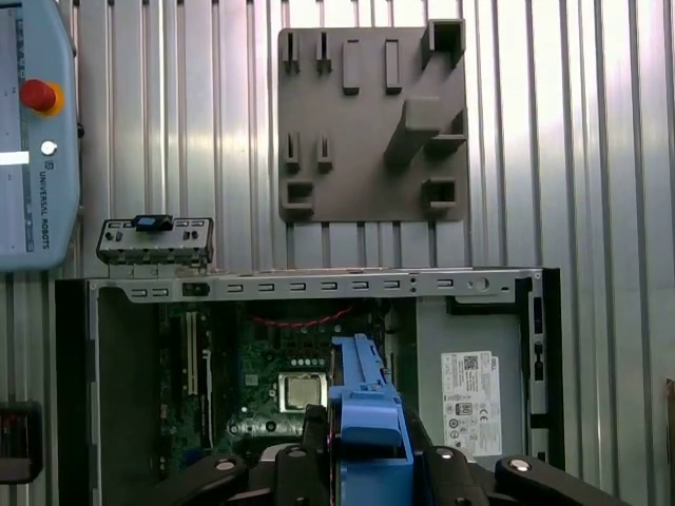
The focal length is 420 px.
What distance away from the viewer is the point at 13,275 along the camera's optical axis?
46.3 centimetres

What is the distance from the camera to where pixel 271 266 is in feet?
1.522

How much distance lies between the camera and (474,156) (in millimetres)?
470

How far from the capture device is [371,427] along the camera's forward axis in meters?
0.120

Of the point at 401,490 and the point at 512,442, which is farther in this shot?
the point at 512,442

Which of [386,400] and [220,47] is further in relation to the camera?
[220,47]

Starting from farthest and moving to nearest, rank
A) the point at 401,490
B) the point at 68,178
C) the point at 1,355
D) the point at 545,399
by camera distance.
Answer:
1. the point at 1,355
2. the point at 68,178
3. the point at 545,399
4. the point at 401,490

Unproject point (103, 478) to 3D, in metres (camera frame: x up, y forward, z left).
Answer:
(-0.162, 0.303, 0.172)

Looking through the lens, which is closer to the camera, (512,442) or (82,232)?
(512,442)

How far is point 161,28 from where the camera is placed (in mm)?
469

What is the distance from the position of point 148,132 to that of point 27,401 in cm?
33.0

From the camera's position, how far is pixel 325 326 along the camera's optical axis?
0.445 metres

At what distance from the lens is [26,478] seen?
44.8 centimetres

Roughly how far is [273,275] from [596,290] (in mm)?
379

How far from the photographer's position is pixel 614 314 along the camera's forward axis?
469 mm

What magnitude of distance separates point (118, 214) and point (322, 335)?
26.5 cm

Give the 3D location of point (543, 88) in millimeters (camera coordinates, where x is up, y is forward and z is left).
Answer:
(195, 472, -235)

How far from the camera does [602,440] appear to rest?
467mm

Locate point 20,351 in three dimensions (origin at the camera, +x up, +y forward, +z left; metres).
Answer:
(-0.104, 0.462, 0.355)

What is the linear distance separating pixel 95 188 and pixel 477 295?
1.385 feet

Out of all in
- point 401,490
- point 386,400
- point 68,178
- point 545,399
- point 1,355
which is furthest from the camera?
point 1,355

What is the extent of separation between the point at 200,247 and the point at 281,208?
14.5cm

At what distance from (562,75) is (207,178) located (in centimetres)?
42.1
